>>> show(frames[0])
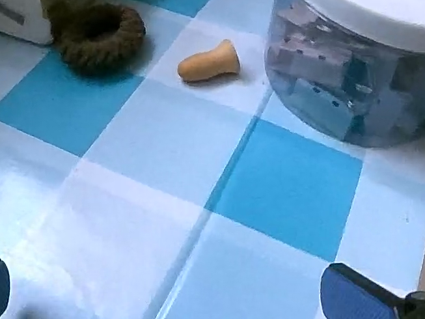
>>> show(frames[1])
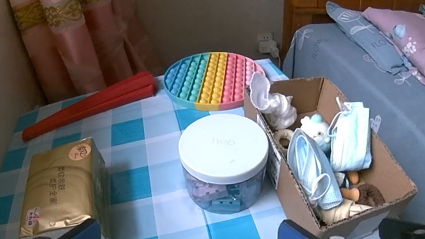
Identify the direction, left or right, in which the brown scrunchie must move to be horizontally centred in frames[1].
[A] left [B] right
A
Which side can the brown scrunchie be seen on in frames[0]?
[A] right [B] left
B
